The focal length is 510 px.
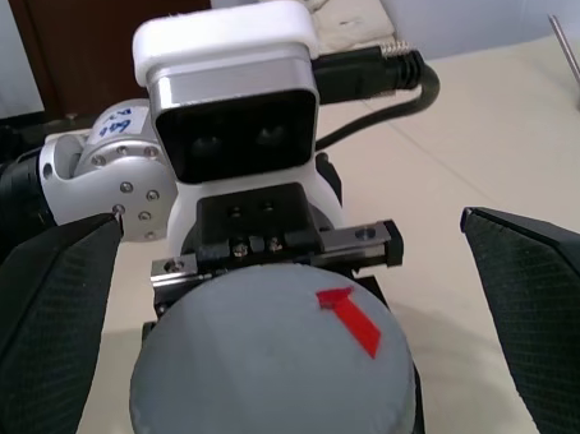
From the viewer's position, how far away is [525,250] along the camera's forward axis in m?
0.084

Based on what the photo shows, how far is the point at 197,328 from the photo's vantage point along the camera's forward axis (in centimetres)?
9.1

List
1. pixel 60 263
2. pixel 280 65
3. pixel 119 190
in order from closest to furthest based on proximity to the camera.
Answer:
pixel 60 263, pixel 280 65, pixel 119 190

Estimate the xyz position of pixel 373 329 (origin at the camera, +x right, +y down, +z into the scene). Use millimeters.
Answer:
(14, 19, 90)

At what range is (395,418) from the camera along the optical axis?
7.8 cm

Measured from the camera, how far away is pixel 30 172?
0.232 m

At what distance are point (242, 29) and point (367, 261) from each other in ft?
0.240

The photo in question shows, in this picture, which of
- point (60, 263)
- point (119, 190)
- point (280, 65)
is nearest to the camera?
point (60, 263)

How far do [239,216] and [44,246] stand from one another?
8.3 cm

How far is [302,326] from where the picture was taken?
90 millimetres

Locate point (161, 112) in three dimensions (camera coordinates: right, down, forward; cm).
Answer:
(-3.4, -2.8, 13.3)

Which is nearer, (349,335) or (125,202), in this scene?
(349,335)

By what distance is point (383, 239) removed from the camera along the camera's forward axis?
144 millimetres

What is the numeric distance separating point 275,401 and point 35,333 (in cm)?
3.6

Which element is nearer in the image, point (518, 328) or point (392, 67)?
point (518, 328)

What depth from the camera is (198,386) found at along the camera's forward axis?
0.269 ft

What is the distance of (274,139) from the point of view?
149 mm

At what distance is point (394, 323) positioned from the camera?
0.092m

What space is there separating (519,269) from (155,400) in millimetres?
63

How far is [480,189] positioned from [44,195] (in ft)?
1.325

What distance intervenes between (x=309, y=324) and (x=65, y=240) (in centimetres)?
4.3

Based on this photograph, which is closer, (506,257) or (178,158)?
(506,257)

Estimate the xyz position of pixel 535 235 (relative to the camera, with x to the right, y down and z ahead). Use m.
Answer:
(0.038, 0.003, 0.082)
